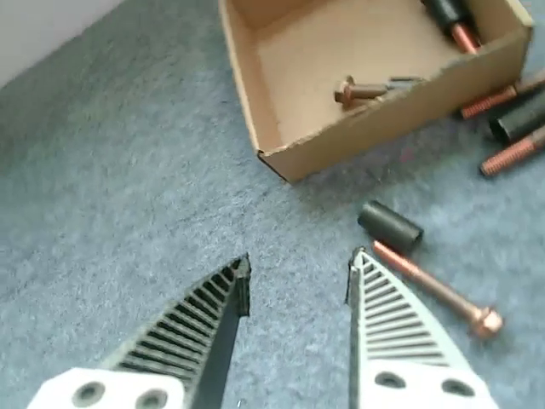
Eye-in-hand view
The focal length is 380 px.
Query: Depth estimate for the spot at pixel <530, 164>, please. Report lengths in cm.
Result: 20.7
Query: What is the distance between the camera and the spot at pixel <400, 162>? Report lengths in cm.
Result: 23.9
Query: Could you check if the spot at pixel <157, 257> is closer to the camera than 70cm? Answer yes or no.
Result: Yes
